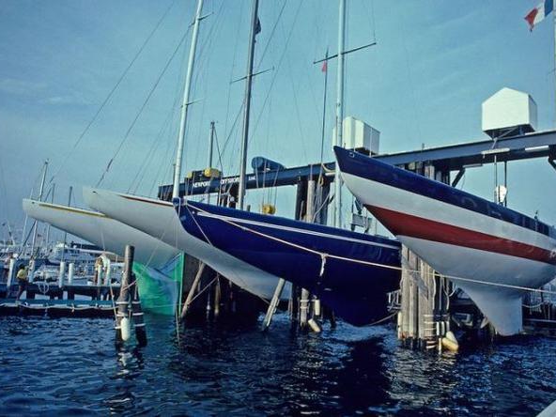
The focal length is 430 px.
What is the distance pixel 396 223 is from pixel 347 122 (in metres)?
7.13

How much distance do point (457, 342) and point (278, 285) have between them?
678cm

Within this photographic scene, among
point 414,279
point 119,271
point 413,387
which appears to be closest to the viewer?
point 413,387

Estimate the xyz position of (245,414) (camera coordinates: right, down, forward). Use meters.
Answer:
(-0.56, 3.57, 7.51)

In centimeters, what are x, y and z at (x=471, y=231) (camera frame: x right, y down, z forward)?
(541, 64, 1196)

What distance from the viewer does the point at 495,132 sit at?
15079 millimetres

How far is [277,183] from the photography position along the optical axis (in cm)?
2197

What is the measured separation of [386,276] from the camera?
15.1 meters

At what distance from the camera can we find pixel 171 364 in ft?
35.7

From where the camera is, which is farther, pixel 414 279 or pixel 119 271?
pixel 119 271

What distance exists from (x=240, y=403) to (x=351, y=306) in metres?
8.16

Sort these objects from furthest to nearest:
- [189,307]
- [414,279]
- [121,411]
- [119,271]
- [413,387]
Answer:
[119,271], [189,307], [414,279], [413,387], [121,411]

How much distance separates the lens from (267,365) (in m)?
11.3

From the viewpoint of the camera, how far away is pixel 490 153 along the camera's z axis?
1464cm

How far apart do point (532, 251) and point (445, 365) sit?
5098 millimetres

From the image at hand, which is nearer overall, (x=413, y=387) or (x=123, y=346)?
(x=413, y=387)

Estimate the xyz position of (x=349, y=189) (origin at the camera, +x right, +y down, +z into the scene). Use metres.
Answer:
(1.85, -0.49, 11.08)

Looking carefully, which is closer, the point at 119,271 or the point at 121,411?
the point at 121,411

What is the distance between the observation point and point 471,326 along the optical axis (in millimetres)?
19282

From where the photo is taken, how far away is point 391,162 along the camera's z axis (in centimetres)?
1677

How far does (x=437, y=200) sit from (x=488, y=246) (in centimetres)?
238

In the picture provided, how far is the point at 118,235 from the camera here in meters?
19.0

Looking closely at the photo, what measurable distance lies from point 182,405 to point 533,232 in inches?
476
